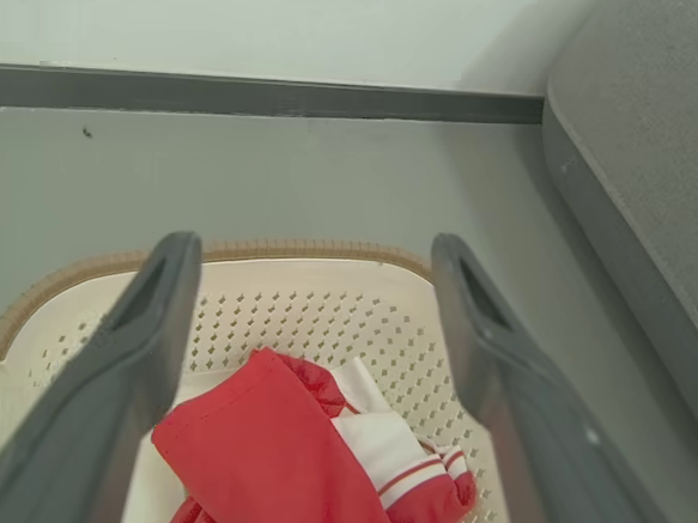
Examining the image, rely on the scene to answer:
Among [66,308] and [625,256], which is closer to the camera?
[66,308]

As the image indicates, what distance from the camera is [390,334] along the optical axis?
0.443 m

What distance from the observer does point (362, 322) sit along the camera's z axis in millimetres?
442

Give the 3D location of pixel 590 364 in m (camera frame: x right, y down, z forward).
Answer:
(0.242, 0.102, 0.598)

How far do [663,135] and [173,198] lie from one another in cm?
45.0

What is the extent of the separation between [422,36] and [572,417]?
2.000ft

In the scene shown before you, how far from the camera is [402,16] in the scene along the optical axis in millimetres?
596

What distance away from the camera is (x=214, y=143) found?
603 mm

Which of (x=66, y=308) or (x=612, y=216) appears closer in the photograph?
(x=66, y=308)

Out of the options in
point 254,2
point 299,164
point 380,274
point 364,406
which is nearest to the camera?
point 380,274

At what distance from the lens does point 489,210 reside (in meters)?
0.675

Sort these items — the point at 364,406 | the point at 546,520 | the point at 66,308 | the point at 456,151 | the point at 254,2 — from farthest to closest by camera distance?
the point at 456,151 > the point at 254,2 > the point at 364,406 > the point at 66,308 > the point at 546,520

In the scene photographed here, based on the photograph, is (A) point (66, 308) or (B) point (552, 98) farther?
(B) point (552, 98)

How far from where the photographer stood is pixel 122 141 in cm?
56.4

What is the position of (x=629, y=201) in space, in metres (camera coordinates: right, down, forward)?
(0.263, -0.056, 0.554)

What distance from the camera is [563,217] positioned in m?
0.705

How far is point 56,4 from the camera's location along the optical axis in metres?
0.480

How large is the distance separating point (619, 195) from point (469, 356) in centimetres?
52.9

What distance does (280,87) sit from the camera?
24.78 inches

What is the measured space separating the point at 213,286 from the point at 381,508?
7.04 inches

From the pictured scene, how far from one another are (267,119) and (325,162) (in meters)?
0.084

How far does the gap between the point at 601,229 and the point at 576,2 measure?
0.837ft

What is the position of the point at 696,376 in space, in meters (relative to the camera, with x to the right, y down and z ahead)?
(0.306, 0.101, 0.528)
